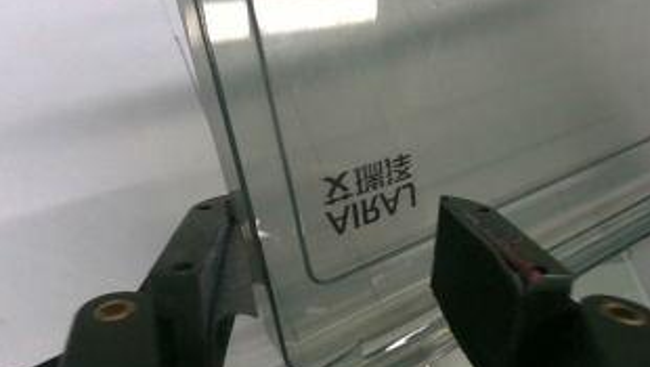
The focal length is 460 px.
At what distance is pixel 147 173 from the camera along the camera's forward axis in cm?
13.7

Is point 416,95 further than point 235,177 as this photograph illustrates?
Yes

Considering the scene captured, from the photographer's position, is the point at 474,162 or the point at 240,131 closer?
the point at 240,131

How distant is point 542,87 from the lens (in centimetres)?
20.0

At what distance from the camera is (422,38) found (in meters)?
0.184

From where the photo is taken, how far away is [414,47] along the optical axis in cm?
18.2

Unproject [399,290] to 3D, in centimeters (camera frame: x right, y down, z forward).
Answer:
(2.5, 3.6, 15.3)

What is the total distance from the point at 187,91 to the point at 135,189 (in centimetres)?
3.7

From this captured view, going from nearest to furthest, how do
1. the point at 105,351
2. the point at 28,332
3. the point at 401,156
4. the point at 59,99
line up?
the point at 105,351, the point at 28,332, the point at 59,99, the point at 401,156

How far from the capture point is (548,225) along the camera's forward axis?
0.180 metres

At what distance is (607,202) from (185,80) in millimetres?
173

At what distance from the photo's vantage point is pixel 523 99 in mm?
194

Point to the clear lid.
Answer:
[479,105]

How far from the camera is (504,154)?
183 mm

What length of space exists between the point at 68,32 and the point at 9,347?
0.315 feet

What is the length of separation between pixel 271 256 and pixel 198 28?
0.269 feet

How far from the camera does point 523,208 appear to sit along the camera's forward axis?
0.178m

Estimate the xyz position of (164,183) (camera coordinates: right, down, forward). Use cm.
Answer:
(-5.0, 0.0, 13.8)
